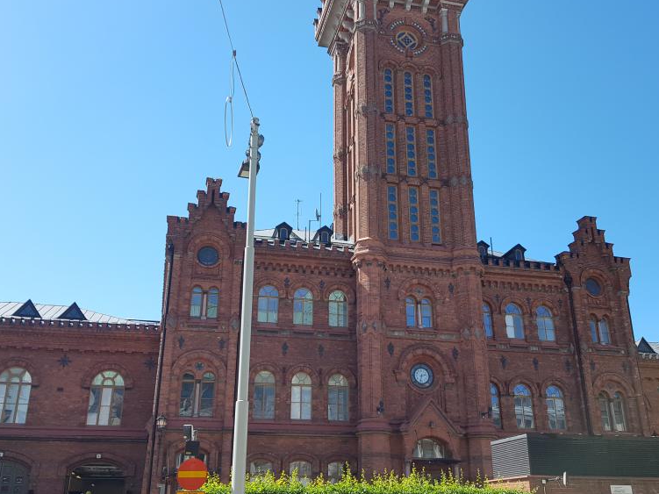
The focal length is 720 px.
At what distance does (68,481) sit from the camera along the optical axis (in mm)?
35764

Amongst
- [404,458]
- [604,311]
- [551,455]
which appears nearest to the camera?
[551,455]

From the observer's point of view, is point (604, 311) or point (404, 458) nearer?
point (404, 458)

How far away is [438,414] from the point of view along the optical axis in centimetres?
3604

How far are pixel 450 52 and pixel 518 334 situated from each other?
62.3 ft

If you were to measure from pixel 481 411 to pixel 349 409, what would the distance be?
6812 millimetres

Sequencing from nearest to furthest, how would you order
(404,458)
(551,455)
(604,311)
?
1. (551,455)
2. (404,458)
3. (604,311)

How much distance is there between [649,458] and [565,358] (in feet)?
62.5

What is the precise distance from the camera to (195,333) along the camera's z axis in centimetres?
3707

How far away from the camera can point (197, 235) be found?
128 feet

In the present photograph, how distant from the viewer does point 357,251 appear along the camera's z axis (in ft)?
130

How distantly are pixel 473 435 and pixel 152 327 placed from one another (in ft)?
58.3

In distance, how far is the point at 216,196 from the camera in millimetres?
40167

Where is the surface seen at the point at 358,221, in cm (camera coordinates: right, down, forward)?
(167, -146, 4090)

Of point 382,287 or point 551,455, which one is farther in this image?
point 382,287

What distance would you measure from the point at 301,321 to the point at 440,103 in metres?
17.3

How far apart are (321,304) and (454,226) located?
9.20 metres

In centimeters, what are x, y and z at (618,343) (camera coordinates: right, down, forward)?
(1721, 575, 4225)

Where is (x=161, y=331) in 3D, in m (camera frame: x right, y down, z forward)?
(-8.90, 4.45, 38.12)

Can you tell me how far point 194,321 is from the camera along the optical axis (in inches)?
1467

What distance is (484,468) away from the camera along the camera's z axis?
1404 inches

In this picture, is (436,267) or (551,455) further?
(436,267)

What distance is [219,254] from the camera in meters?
39.0
